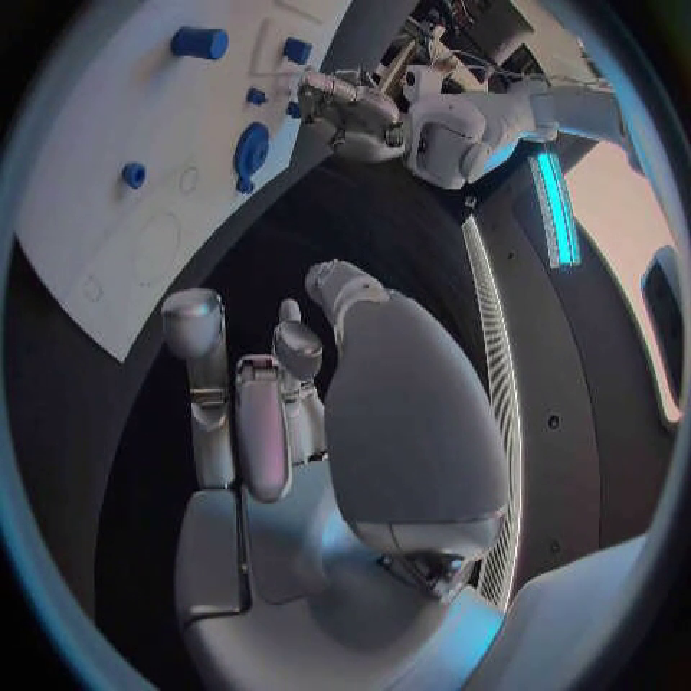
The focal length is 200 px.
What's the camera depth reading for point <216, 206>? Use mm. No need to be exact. 200 mm
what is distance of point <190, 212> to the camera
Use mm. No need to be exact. 157 mm
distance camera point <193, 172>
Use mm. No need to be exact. 129 mm
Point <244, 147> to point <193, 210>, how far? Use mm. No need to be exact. 84 mm
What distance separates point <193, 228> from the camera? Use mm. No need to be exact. 176 mm
